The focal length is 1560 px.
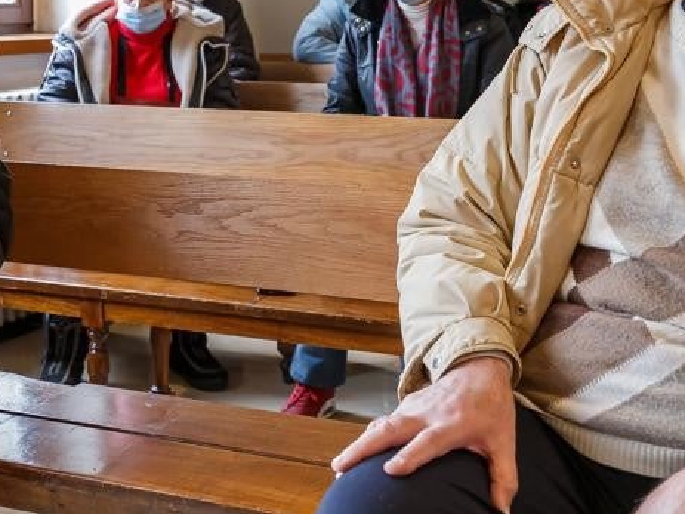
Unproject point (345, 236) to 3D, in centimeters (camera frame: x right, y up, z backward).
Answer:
(0, 3, -243)

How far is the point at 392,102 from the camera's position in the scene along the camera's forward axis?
4.08 meters

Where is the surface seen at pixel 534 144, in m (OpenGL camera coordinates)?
(0.23, 0.13, -1.87)

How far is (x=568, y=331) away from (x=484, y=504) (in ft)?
0.83

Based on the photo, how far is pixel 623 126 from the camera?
185cm

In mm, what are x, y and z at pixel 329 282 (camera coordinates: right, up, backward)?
(-22, -39, -2442)

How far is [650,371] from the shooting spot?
175 centimetres

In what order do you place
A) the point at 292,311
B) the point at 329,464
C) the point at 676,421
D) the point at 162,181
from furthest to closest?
the point at 292,311
the point at 162,181
the point at 329,464
the point at 676,421

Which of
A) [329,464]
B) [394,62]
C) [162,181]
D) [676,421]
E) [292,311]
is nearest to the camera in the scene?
[676,421]

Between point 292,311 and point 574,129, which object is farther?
point 292,311

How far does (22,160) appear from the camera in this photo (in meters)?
2.96

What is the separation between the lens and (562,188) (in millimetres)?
1823

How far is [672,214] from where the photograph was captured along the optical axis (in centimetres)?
178

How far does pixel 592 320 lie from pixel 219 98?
2.51 m

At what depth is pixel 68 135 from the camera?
3191 millimetres

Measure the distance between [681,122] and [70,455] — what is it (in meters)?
0.90

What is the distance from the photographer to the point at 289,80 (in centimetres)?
562

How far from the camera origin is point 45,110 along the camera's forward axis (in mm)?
3247

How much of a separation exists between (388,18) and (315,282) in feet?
5.83

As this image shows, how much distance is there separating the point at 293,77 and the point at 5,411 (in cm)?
336

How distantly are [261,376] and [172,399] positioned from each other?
2.15 m

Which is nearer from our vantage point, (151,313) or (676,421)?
(676,421)

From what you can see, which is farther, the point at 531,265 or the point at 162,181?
the point at 162,181
